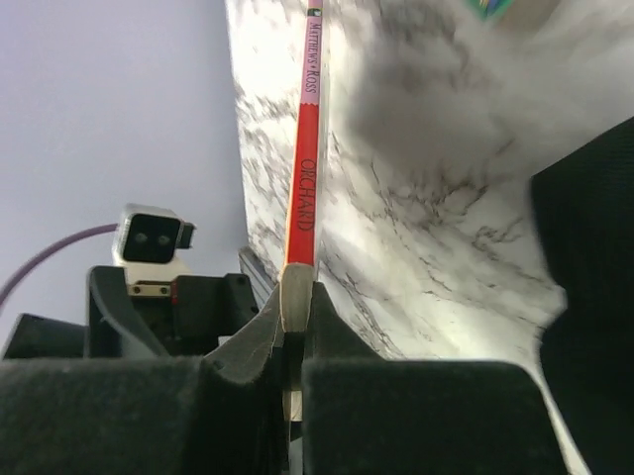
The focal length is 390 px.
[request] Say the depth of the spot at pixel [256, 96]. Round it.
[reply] I'd estimate 17 inches.
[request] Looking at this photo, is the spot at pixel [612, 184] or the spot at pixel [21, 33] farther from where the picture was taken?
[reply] The spot at pixel [21, 33] sits farther back.
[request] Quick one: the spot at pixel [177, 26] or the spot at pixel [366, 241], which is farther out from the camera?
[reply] The spot at pixel [177, 26], by depth.
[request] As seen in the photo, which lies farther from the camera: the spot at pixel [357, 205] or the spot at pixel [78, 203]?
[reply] It's the spot at pixel [78, 203].
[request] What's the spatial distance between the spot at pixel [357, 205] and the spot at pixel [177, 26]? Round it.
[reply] Around 14 inches.
